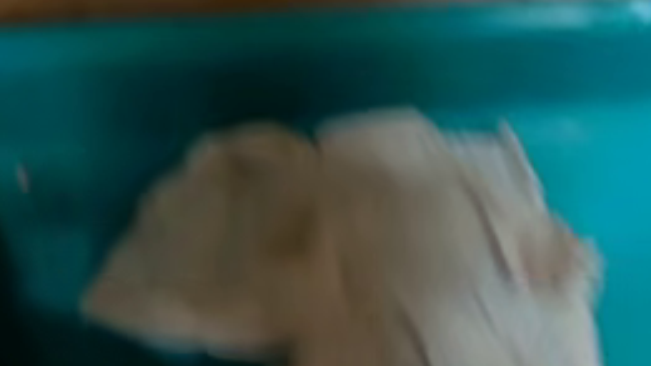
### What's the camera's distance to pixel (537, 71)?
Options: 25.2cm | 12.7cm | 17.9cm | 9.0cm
12.7cm

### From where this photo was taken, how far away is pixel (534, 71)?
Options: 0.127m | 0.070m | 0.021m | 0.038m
0.127m

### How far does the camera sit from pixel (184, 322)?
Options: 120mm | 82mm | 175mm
120mm

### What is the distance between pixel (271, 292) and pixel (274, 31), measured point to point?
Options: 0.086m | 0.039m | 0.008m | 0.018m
0.039m

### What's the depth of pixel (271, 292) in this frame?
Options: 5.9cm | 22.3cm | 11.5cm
11.5cm

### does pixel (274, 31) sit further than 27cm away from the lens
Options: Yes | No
No

